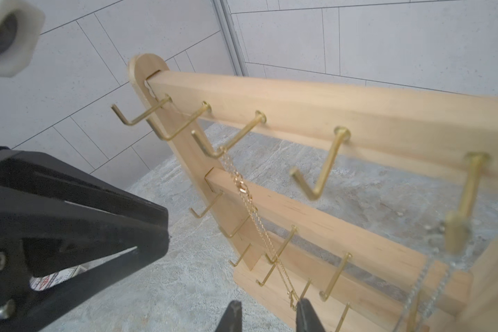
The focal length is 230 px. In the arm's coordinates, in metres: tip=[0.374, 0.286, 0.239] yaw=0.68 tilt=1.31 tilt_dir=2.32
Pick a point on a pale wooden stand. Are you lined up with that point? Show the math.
Pale wooden stand: pixel (416, 132)
Spot straight below the gripper: below the picture
Offset right in the picture ≈ 0.059 m
Offset up in the picture ≈ 0.023 m
Picture right, in the arm's axes = (cos(yaw), sin(yaw)) = (cos(0.68), sin(0.68)) = (0.778, 0.629)
Picture up, in the arm's axes = (-sin(yaw), cos(yaw)) = (-0.629, 0.778)
Move = offset right · picture right + offset up · picture up = 0.059 · (0.778, 0.629) + 0.023 · (-0.629, 0.778) = (0.031, 0.055) m
New position = tip + move = (0.374, 0.286) + (0.031, 0.055) = (0.405, 0.341) m
Distance to move = √(0.031² + 0.055²) = 0.063 m
Lined up (within 0.02 m)? 0.063 ≥ 0.02, so no
